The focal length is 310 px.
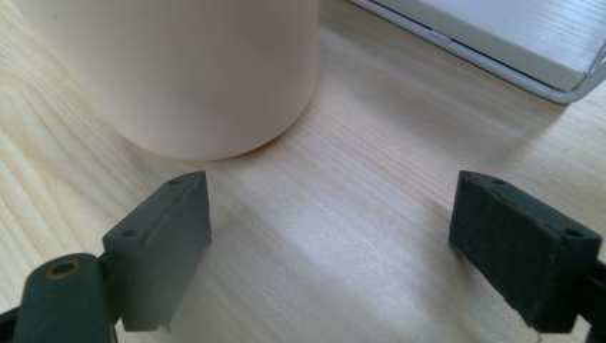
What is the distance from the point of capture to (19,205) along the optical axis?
11.7 centimetres

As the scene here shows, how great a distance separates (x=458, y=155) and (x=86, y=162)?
148mm

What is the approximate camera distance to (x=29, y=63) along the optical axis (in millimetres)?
152

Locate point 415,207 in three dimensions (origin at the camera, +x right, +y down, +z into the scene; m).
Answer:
(0.041, 0.013, 0.112)

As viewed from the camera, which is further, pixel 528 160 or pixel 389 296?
pixel 528 160

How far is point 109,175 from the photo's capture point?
122mm

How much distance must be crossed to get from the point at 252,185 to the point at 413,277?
0.213 ft

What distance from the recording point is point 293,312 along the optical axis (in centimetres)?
9.7

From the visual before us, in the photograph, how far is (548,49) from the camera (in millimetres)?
123

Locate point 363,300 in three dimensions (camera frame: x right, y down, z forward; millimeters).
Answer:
(20, 41, 99)

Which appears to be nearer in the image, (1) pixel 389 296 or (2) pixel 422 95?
(1) pixel 389 296

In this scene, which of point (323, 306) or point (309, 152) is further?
point (309, 152)

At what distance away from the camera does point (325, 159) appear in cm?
12.1

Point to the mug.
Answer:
(192, 63)

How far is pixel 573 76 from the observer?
0.118m

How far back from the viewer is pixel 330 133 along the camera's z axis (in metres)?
0.127

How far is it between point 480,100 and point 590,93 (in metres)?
0.047

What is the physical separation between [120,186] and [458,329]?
127mm
